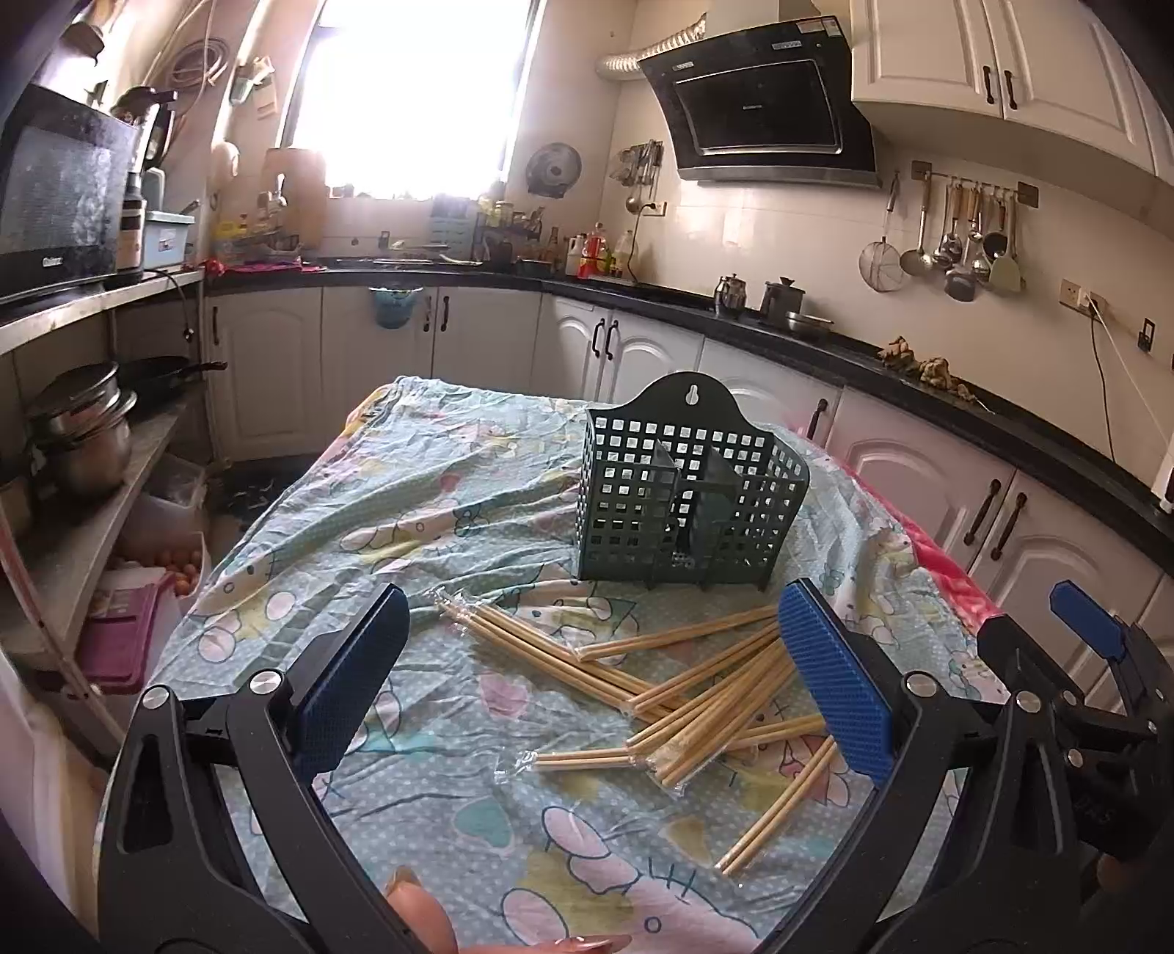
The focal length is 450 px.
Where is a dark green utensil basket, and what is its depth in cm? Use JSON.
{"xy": [687, 494], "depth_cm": 35.4}
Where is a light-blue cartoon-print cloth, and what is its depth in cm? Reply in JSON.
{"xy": [450, 485], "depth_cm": 45.1}
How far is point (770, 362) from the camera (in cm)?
91.5
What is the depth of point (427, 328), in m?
1.45
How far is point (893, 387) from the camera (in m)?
0.67
